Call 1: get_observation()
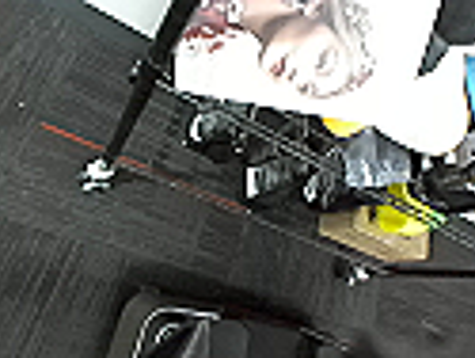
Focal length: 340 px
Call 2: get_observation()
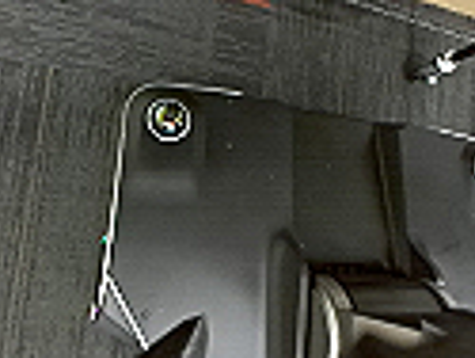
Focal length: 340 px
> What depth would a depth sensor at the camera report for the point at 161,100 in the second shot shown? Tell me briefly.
Estimated at 42.4 centimetres.
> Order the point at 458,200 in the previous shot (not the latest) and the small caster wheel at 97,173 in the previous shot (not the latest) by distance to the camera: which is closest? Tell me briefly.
the point at 458,200 in the previous shot (not the latest)
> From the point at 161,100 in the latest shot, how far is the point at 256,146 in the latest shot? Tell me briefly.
Somewhere around 13.4 centimetres.
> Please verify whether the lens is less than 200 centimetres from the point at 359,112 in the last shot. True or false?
true
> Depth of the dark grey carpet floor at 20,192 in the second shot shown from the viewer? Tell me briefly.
Looks like 60.7 centimetres.
